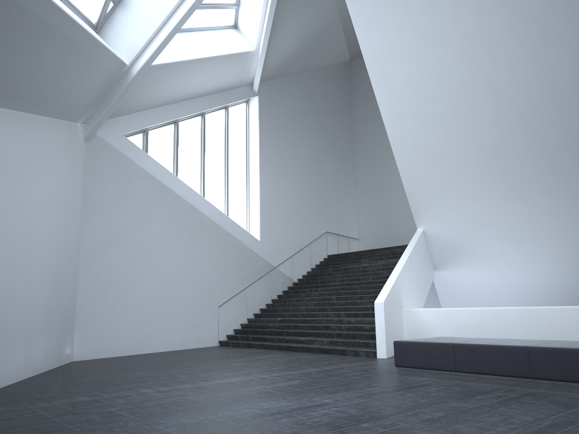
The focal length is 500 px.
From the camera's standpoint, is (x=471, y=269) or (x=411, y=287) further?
(x=471, y=269)

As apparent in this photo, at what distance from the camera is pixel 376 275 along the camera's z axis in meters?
17.7

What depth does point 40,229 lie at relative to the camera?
9798mm

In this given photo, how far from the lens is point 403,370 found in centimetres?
849

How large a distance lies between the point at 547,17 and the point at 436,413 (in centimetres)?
774

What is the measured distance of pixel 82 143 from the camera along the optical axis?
1286 cm

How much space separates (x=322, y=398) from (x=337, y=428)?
5.31ft

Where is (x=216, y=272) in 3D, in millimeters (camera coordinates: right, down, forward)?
(-2448, 1862, 16767)

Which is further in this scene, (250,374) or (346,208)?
(346,208)

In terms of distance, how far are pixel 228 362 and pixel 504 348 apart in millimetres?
6093

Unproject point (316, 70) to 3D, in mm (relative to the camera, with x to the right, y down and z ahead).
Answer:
(1312, -7140, 24494)

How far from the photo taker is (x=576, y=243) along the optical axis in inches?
518

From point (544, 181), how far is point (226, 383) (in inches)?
359

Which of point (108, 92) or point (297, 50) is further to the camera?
point (297, 50)

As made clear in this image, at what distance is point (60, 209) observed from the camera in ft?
36.2

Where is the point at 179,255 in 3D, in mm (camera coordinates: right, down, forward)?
(-3393, 1178, 15472)

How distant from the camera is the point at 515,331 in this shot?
1087 centimetres

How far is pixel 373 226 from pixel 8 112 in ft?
63.5

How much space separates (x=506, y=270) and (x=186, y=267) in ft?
33.1

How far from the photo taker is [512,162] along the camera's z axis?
12438 millimetres

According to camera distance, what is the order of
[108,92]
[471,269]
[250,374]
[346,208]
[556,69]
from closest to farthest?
1. [250,374]
2. [556,69]
3. [108,92]
4. [471,269]
5. [346,208]

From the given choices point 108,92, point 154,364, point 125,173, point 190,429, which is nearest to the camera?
point 190,429

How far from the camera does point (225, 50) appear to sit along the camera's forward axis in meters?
15.8
